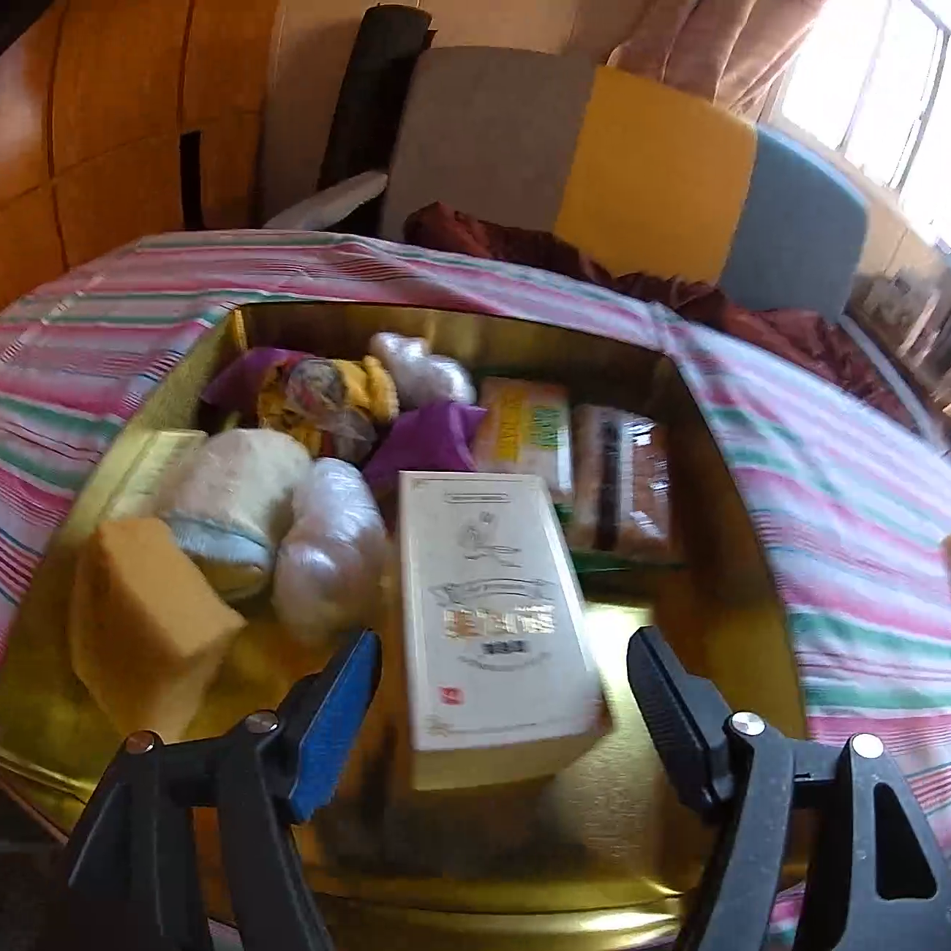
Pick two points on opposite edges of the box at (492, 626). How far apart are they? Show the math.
Actual size: about 4.6 cm
Opposite edges: (405, 631), (583, 621)
Size in the image = sqrt((583 - 405)^2 + (631 - 621)^2) = 178 px
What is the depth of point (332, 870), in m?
0.107
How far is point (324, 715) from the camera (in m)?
0.078
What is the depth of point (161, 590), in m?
0.100
